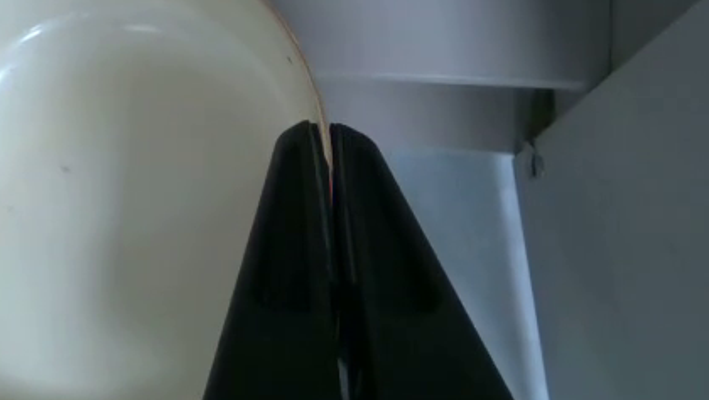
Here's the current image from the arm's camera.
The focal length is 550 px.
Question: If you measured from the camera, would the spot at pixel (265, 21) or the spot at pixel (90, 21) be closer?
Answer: the spot at pixel (265, 21)

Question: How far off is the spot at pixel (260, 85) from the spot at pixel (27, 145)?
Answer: Around 87 mm.

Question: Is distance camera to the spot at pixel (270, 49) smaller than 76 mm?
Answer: No

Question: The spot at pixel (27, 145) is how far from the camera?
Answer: 181 mm, roughly.

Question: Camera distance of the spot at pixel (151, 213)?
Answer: 179 mm, roughly.

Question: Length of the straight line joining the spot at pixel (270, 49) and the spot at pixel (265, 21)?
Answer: Around 10 mm, point to point.

